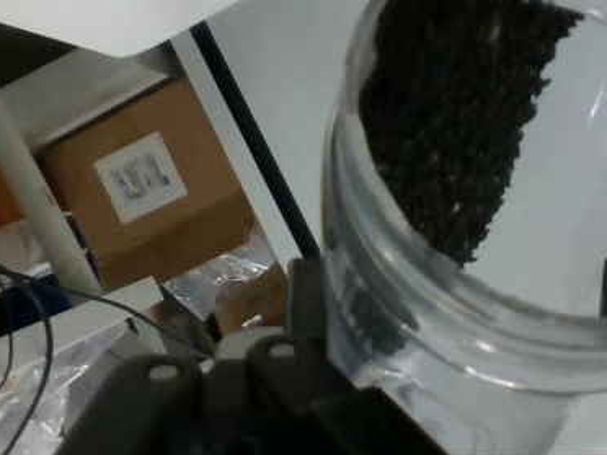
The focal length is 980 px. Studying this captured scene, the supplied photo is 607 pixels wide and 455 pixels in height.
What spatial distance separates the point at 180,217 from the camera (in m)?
1.329

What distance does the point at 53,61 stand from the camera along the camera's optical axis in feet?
4.144

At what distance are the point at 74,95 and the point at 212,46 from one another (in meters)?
0.325

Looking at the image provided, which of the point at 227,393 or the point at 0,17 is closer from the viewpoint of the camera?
the point at 227,393

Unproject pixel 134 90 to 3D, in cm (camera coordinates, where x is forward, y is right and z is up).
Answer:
(128.0, -21.9, 17.9)

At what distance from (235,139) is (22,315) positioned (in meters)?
0.356

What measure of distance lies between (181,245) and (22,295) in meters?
0.220

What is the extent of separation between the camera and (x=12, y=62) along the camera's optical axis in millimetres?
1278

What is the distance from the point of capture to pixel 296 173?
1.107m

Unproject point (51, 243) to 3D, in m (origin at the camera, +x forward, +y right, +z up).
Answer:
(1.122, -0.284, -0.018)

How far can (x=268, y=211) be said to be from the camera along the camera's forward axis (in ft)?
3.758

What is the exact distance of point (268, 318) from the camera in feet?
6.138

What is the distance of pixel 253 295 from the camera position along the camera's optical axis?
6.046ft

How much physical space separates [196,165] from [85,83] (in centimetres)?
19.4

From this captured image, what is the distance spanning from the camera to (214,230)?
1322mm
